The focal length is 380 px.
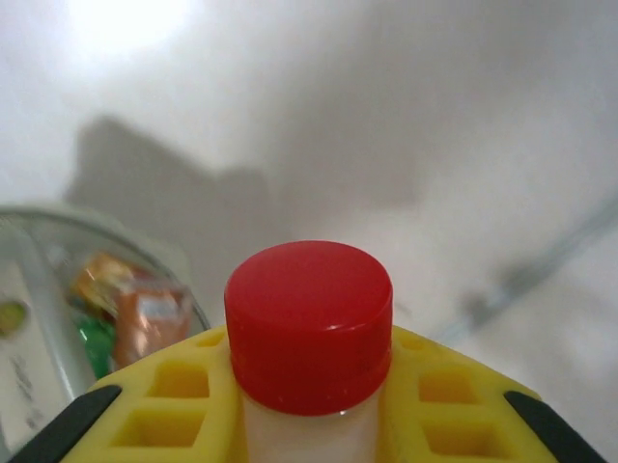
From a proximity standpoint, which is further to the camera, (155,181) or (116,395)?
(155,181)

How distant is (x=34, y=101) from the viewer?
47.6cm

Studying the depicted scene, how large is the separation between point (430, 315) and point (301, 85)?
638 mm

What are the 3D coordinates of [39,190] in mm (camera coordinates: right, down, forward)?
(-388, -57, 541)

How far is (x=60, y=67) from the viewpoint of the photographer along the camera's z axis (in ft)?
1.510

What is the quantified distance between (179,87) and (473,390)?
0.526 metres

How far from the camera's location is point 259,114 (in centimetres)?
54.1

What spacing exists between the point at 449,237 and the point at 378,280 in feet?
2.445

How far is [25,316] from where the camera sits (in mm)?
256

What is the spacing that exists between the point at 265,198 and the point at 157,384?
0.565 meters

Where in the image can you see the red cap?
[309, 323]

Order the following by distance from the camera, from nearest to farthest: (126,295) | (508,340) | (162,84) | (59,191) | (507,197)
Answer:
(126,295)
(162,84)
(59,191)
(507,197)
(508,340)

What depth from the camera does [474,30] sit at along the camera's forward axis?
0.528 meters

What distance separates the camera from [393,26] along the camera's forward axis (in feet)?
1.659

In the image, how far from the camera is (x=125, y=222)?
598 millimetres

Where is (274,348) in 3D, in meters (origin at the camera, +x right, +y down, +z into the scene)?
(-0.005, 0.019, 0.061)

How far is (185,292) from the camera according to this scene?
32.5 cm

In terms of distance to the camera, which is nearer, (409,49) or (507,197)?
(409,49)
